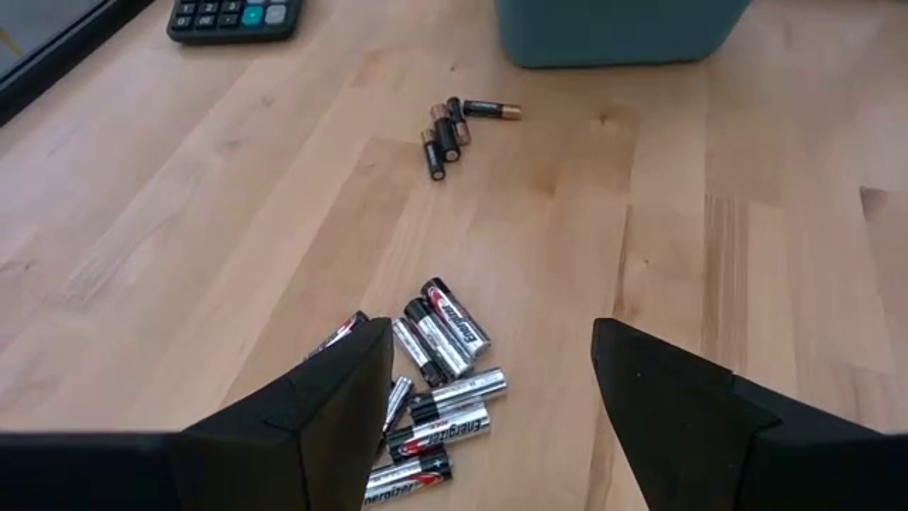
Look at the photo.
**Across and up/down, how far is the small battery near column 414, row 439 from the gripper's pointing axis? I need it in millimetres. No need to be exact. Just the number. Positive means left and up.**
[31, -98]

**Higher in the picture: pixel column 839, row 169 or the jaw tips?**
pixel column 839, row 169

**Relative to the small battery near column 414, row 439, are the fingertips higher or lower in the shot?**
higher

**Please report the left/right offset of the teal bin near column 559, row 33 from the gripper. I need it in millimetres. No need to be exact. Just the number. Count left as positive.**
-66

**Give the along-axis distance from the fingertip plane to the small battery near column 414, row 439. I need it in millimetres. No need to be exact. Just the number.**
79

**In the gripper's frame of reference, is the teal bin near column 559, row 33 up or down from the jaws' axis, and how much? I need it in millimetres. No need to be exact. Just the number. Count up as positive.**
99

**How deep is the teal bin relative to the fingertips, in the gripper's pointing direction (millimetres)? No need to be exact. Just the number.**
288

